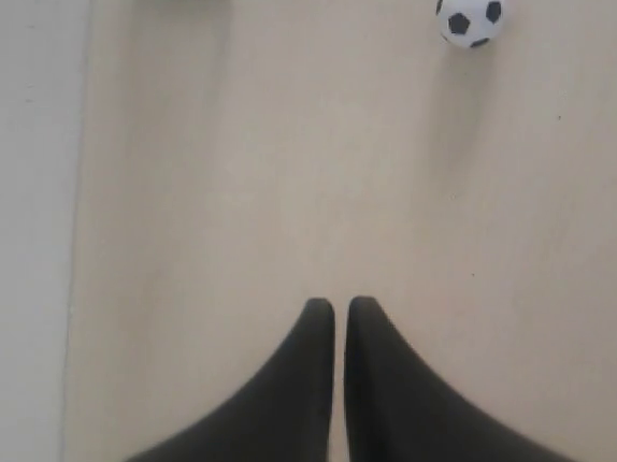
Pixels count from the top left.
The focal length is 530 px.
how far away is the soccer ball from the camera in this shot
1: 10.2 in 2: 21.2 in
1
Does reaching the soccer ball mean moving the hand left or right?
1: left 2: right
2
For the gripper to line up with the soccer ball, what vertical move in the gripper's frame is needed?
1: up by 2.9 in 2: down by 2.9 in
1
